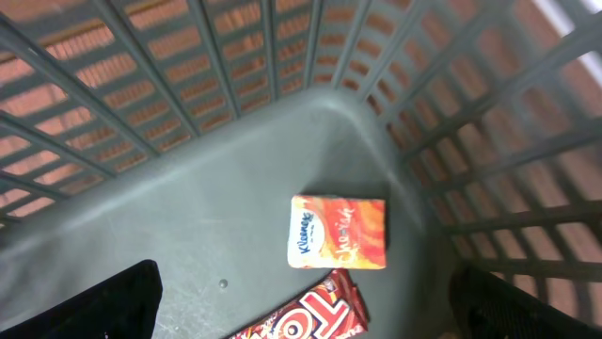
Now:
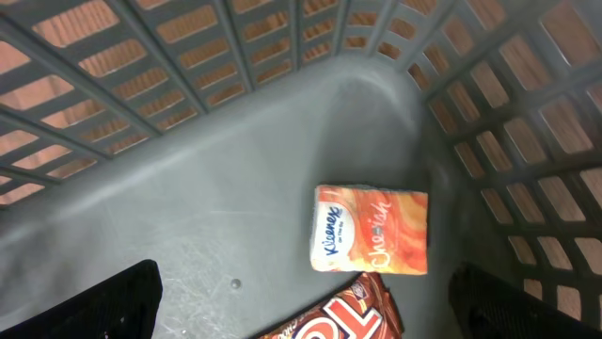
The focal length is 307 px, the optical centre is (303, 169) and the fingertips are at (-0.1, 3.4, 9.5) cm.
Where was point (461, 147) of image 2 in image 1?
[412, 162]
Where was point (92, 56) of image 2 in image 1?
[112, 92]
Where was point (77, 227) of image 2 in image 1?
[81, 237]
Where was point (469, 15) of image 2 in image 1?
[406, 59]
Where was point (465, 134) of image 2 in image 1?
[412, 151]
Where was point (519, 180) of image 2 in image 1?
[453, 187]
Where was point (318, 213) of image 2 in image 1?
[294, 218]
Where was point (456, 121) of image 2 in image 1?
[405, 141]
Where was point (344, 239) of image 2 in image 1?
[315, 240]
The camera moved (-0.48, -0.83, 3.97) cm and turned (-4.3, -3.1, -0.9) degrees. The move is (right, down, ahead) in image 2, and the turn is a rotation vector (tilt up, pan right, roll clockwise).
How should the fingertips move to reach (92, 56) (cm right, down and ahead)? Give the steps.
In image 1: (112, 92)
Lens distortion: small
Without the rotation = (112, 92) rotated by (4.3, 3.1, 0.9) degrees = (132, 67)
Disparity in x = 132 - 92 = 40 px
Pixels from centre = 132 - 303 = -171 px
Depth = (focal length · move right - pixels from centre · move ahead) / disparity = (307 · (-0.48) - (-171) · 3.97) / 40 = (-147.36 - (-678.87)) / 40 = 531.51 / 40 = 13.3 cm
Right of the camera ≈ -9.3 cm
Down from the camera ≈ -5.0 cm
Offset = (right, down, depth) - fingertips = (-9.3, -5.0, 13.3) - (-0.1, 3.4, 9.5) = (-9.2, -8.4, 3.8) cm
Would the fingertips close on that exact spot? no
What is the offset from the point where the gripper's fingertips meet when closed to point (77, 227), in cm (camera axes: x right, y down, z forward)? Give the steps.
In image 1: (81, 237)
Lens distortion: small
Without the rotation = (81, 237) rotated by (4.3, 3.1, 0.9) degrees = (107, 208)
Disparity in x = 107 - 77 = 30 px
Pixels from centre = 107 - 303 = -196 px
Depth = (focal length · move right - pixels from centre · move ahead) / disparity = (307 · (-0.48) - (-196) · 3.97) / 30 = (-147.36 - (-778.12)) / 30 = 630.76 / 30 = 21.0 cm
Right of the camera ≈ -15.7 cm
Down from the camera ≈ 4.0 cm
Offset = (right, down, depth) - fingertips = (-15.7, 4.0, 21.0) - (-0.1, 3.4, 9.5) = (-15.6, 0.6, 11.5) cm
Would the fingertips close on that exact spot? no
